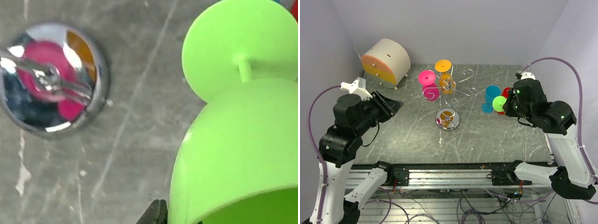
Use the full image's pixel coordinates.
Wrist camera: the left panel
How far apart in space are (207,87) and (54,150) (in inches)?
12.43

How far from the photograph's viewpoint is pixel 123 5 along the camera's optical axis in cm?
52.7

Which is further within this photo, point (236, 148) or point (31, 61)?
point (31, 61)

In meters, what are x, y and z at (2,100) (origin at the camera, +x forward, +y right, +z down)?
(0.527, -0.182, -0.013)

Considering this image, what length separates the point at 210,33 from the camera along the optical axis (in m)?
0.24

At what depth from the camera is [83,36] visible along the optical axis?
1.686 feet

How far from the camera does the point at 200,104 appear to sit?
19.19 inches

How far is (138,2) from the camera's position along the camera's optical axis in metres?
0.52

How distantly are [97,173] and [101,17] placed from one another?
0.20 metres

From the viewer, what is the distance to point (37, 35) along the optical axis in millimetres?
529

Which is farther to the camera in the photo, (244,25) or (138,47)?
(138,47)

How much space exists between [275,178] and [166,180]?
39.6 centimetres

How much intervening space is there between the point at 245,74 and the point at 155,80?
0.28 metres

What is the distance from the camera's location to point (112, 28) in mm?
527

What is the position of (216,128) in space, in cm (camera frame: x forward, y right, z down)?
(12.9, 2.2, 0.5)

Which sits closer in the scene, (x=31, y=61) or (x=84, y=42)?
(x=31, y=61)

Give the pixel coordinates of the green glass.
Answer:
[294, 166]

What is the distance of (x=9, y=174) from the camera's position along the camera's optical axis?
53.2cm
